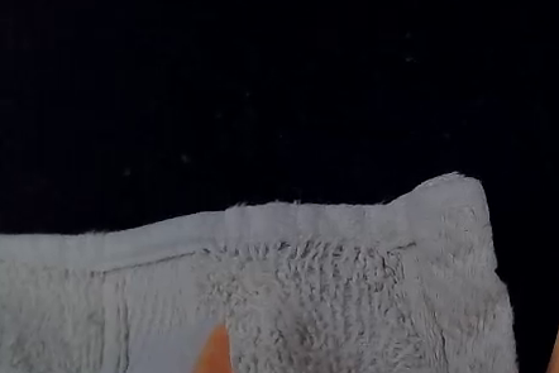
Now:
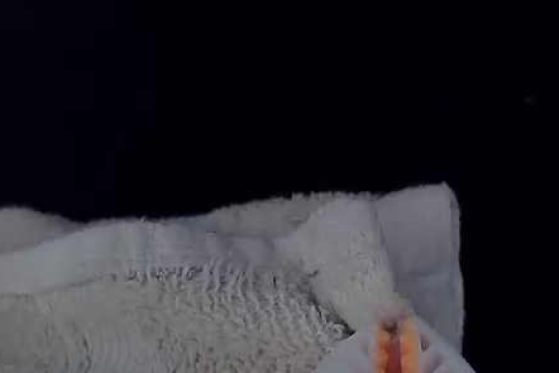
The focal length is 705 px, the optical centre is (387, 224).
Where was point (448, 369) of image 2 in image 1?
moved
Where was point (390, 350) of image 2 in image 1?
moved
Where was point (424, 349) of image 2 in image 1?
moved
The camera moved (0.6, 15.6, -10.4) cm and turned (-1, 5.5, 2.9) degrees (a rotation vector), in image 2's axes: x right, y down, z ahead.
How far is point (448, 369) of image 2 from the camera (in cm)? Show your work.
Same point in image 1: it moved, so can't triangulate
Depth ≈ 11.2 cm
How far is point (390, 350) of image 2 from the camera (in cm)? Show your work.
Same point in image 1: it moved, so can't triangulate
Depth ≈ 11.6 cm
